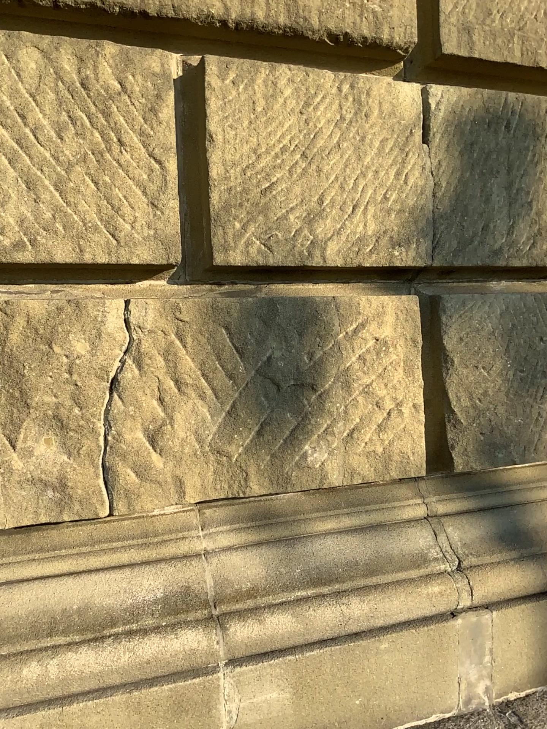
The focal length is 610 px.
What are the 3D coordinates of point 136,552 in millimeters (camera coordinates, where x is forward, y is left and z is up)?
(1302, 292, -422)

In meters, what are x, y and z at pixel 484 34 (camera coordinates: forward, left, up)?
(1.52, -0.53, 0.81)

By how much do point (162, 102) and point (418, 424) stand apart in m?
0.93

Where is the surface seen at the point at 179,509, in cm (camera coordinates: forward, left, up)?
(130, 20, -33)

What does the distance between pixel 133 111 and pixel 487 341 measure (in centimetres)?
100

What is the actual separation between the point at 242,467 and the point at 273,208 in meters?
0.57

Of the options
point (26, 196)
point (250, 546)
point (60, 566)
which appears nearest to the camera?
point (26, 196)

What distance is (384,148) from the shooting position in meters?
1.43

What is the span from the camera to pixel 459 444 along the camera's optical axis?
1514 millimetres

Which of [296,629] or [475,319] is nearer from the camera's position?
[296,629]

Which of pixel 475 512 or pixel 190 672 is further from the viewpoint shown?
pixel 475 512

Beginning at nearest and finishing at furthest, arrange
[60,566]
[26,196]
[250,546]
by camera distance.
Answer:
[26,196], [60,566], [250,546]

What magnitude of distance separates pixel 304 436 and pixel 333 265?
15.6 inches

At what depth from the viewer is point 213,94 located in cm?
129

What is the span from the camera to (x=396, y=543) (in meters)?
1.46

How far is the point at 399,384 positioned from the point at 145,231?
26.8 inches

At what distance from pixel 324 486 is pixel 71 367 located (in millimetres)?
629

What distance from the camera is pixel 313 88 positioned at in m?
1.37

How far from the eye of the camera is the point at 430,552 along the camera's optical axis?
1.46 meters

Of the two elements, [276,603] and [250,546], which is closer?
[276,603]

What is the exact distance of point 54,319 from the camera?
119cm

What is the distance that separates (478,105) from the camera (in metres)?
1.51

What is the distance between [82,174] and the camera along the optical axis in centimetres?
119
